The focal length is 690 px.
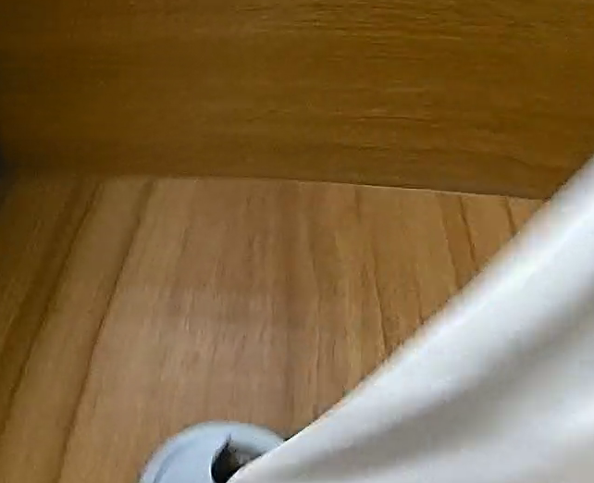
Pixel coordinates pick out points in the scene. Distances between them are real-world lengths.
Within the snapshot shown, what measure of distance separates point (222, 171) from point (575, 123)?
0.554ft

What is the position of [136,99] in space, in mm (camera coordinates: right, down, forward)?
(-68, -63, 292)

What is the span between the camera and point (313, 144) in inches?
12.09

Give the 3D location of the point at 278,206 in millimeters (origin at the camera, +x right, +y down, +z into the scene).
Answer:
(-9, -16, 329)

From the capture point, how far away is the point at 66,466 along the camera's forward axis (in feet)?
0.760

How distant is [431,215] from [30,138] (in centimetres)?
19.2

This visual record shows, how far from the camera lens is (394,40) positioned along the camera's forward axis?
0.897 feet

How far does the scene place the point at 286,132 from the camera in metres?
0.303

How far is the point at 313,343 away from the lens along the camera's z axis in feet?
0.900

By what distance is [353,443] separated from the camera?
15.8 cm

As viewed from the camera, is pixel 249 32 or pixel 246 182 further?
pixel 246 182

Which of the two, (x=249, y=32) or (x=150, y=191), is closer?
(x=249, y=32)

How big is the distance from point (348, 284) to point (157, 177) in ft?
0.367

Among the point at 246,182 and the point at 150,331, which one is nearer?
the point at 150,331

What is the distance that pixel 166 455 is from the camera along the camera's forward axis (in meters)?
0.231

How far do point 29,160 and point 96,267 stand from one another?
67 mm

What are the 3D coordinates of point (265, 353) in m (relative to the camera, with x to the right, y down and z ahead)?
(-0.012, 0.044, 0.270)

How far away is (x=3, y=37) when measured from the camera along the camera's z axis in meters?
0.268

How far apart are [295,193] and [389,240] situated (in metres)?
0.052

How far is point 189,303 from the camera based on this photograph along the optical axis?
287 mm

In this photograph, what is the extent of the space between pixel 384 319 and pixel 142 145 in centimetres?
13.4
